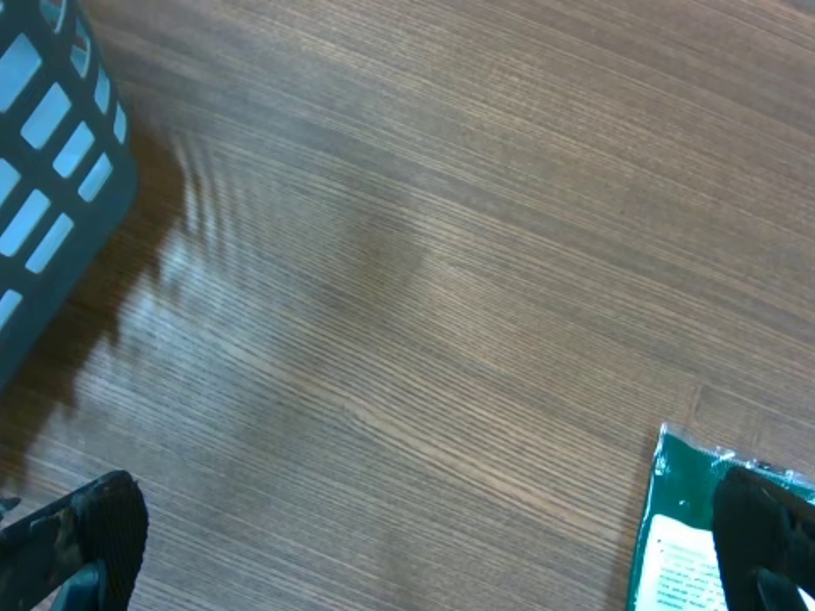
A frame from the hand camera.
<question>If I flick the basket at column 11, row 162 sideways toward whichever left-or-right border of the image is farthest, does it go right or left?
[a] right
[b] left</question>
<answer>[a] right</answer>
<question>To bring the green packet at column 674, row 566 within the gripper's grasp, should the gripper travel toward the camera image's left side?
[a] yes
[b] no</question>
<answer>[b] no</answer>
